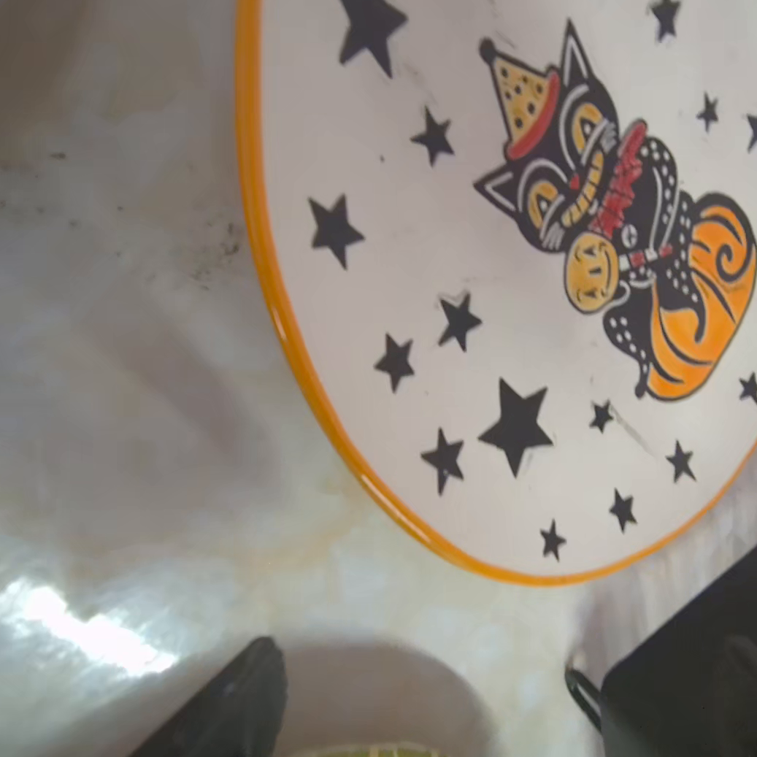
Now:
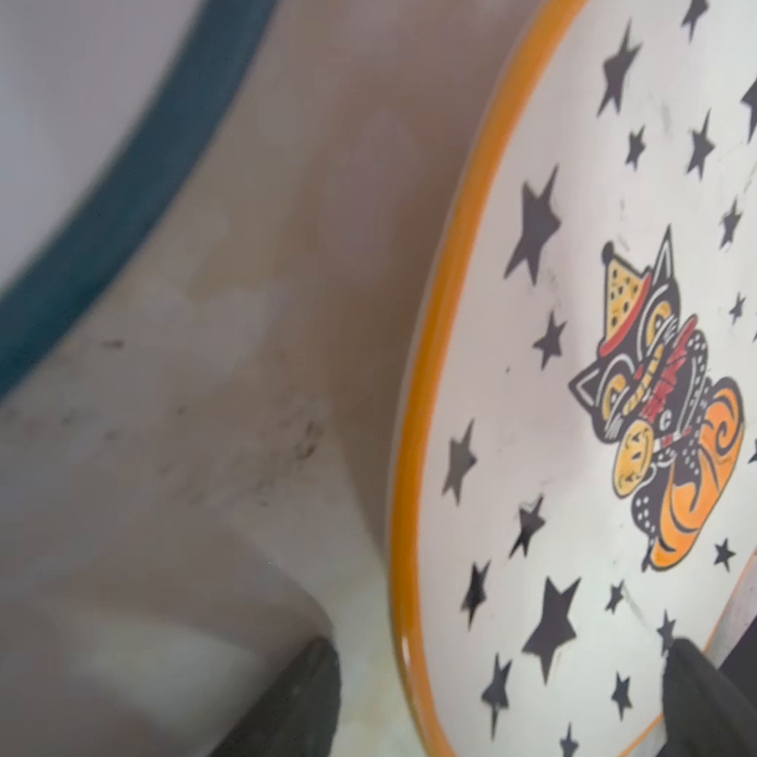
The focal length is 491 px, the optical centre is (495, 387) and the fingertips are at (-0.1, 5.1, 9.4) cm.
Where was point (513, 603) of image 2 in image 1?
[455, 390]
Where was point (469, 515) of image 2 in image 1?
[367, 286]
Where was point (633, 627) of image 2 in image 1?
[632, 450]
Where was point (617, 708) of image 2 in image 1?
[618, 521]
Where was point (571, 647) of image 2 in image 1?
[547, 452]
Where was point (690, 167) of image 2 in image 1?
out of view
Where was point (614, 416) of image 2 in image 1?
[550, 225]
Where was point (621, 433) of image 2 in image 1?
[566, 245]
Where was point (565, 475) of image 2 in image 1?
[495, 277]
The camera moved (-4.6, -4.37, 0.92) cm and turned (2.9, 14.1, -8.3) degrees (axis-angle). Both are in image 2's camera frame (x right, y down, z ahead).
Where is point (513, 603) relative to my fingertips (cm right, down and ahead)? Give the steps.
Same point in image 1: (455, 390)
Lens distortion: small
With the camera's turn undone = (455, 390) rotated by (-2.9, -14.1, 8.3) degrees = (327, 401)
Parallax in y = 401 - 603 = -202 px
Pixels from centre = 401 - 387 = 14 px
Depth = (focal length * move down - pixels from centre * move ahead) / parallax = (491 * (-4.37) - 14 * 0.92) / (-202) = (-2145.67 - 12.88) / (-202) = -2158.55 / (-202) = 10.7 cm
Right of the camera ≈ 0.4 cm
Down from the camera ≈ 4.4 cm
Offset = (right, down, depth) - fingertips = (0.4, 4.4, 10.7) - (-0.1, 5.1, 9.4) = (0.5, -0.7, 1.3) cm
Between the fingers? maybe
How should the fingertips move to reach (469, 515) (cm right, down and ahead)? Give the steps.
Same point in image 1: (367, 286)
Lens distortion: small
With the camera's turn undone = (367, 286) rotated by (-2.9, -14.1, 8.3) degrees = (245, 275)
Parallax in y = 275 - 515 = -240 px
Pixels from centre = 275 - 387 = -112 px
Depth = (focal length * move down - pixels from centre * move ahead) / parallax = (491 * (-4.37) - (-112) * 0.92) / (-240) = (-2145.67 - (-103.04)) / (-240) = -2042.63 / (-240) = 8.5 cm
Right of the camera = (x - centre x) * depth / focal length = (469 - 495) * 8.5 / 491 = -0.5 cm
Down from the camera = (y - centre y) * depth / focal length = (515 - 387) * 8.5 / 491 = 2.2 cm
Offset = (right, down, depth) - fingertips = (-0.5, 2.2, 8.5) - (-0.1, 5.1, 9.4) = (-0.4, -2.9, -0.9) cm
Between the fingers? no
